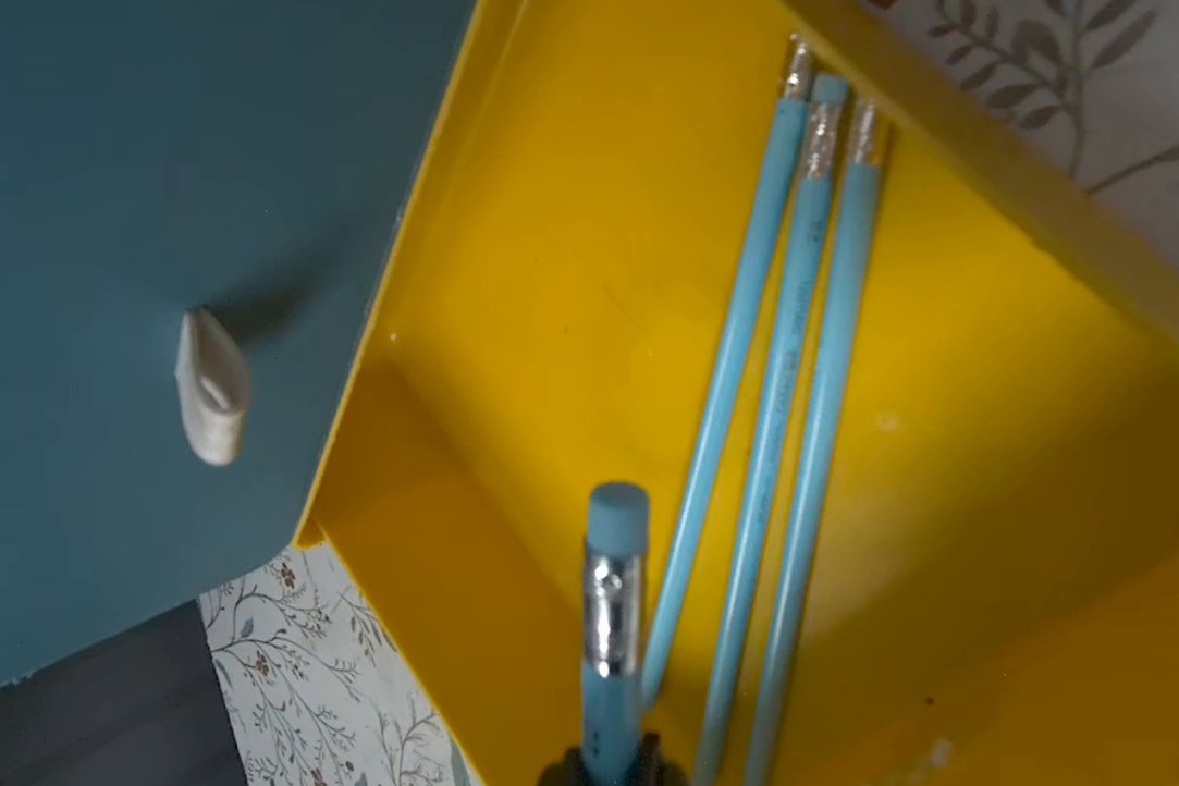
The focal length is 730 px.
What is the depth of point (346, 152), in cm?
12.0
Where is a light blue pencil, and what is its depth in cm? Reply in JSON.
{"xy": [866, 133], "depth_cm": 14.8}
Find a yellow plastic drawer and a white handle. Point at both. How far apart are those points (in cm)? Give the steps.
Yellow plastic drawer: at (1142, 591), depth ≈ 13.7 cm
White handle: at (212, 378), depth ≈ 12.1 cm
Difference in the image plane ≈ 17.0 cm
Depth difference = 13.7 − 12.1 = 1.6 cm
Distance = √(difference in the image plane² + depth difference²) = √(17.0² + 1.6²) = 17.1 cm
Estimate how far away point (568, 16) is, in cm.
19.1
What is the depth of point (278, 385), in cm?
15.1
